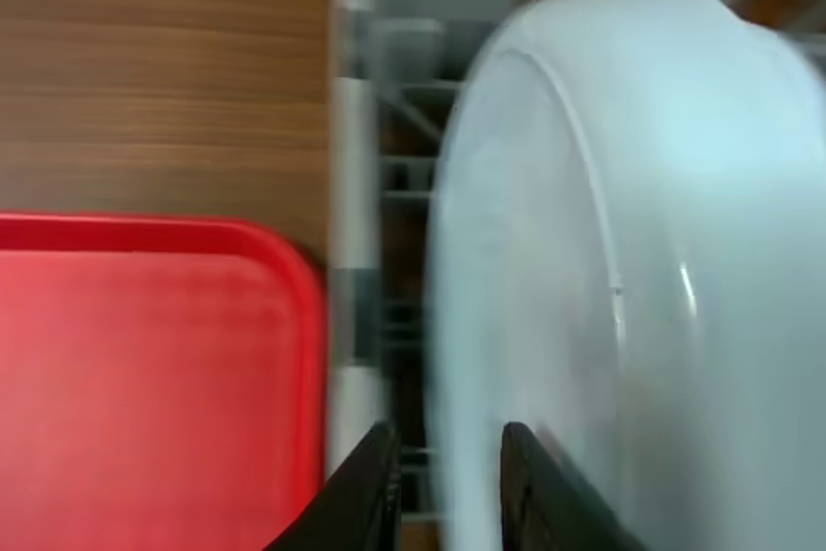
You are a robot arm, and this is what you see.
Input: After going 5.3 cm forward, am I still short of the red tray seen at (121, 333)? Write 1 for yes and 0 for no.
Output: 1
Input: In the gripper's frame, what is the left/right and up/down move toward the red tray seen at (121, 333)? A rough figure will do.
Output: Shift 15 cm to the left and 6 cm down.
